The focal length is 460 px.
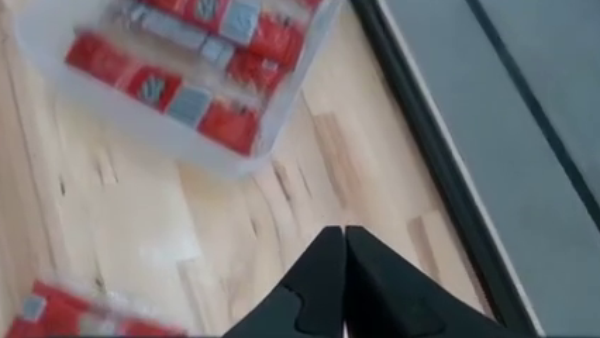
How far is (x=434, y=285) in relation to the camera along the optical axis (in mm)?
75

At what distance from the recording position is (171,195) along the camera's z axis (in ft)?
1.150

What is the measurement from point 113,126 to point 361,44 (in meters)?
0.258

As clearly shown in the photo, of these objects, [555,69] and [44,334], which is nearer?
[44,334]

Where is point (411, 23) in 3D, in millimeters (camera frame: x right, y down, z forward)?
(439, -572, 1799)

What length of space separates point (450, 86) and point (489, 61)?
26.9 centimetres

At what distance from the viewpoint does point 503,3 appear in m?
2.031

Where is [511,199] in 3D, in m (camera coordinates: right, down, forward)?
(0.741, 0.106, 1.600)

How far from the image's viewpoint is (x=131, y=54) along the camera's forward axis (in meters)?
0.366

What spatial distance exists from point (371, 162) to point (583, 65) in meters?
2.060

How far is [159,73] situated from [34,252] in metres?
0.158

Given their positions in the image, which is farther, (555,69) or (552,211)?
(555,69)

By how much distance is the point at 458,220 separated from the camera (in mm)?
420

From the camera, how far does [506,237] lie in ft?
5.000

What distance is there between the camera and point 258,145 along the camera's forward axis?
0.377 meters

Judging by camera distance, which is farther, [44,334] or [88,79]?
[88,79]

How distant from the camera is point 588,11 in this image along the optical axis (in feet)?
7.289
